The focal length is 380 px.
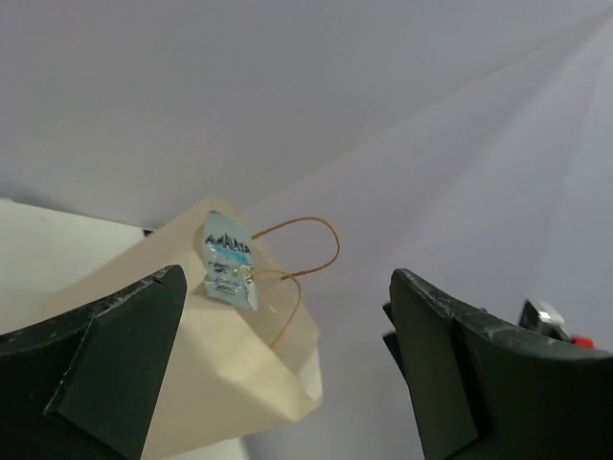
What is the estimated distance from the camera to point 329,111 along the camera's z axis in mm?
663

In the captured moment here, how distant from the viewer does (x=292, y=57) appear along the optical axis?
52.1cm

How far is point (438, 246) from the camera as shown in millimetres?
695

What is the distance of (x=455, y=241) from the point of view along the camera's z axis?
0.683 meters

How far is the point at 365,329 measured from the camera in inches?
29.13

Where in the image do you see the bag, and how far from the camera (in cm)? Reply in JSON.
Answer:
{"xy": [220, 364], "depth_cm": 40.7}

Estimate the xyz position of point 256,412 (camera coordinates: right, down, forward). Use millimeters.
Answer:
(-51, 211, 442)

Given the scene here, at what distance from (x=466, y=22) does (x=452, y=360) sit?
631 millimetres

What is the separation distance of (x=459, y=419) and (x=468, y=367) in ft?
0.049

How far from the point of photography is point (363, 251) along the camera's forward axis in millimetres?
760

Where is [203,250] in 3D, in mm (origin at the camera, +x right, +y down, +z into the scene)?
(-98, 17, 387)

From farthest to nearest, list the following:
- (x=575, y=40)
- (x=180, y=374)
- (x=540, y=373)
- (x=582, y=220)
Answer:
(x=575, y=40), (x=582, y=220), (x=180, y=374), (x=540, y=373)

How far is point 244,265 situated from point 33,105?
1.019 ft

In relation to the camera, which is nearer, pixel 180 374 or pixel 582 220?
pixel 180 374

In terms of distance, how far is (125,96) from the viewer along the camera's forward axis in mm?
473

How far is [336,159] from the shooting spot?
80.8cm

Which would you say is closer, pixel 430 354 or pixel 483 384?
pixel 483 384

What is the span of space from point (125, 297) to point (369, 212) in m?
0.687
